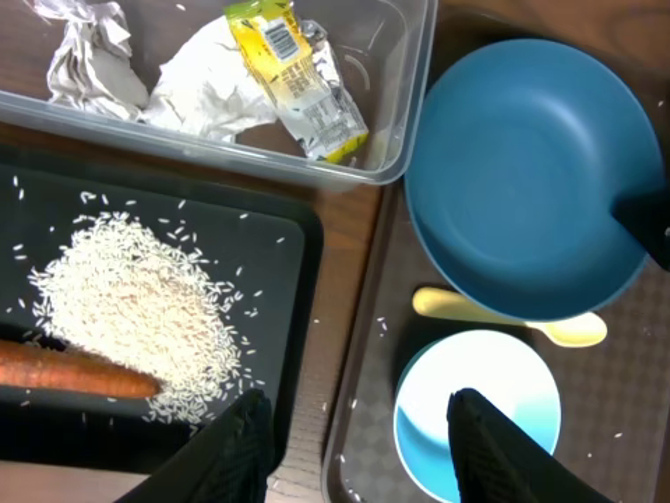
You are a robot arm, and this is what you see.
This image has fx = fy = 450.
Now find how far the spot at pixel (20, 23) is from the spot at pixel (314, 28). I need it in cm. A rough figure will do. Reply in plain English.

A string stretched from the spot at pixel (314, 28) to the spot at pixel (20, 23) would measure 20 centimetres.

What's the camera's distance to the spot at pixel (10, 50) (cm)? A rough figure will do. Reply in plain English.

The estimated depth of the spot at pixel (10, 50) from the camera is 32 centimetres.

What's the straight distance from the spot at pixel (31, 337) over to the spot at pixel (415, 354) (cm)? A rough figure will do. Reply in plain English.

The distance separating the spot at pixel (31, 337) and the spot at pixel (415, 354) is roughly 27 centimetres.

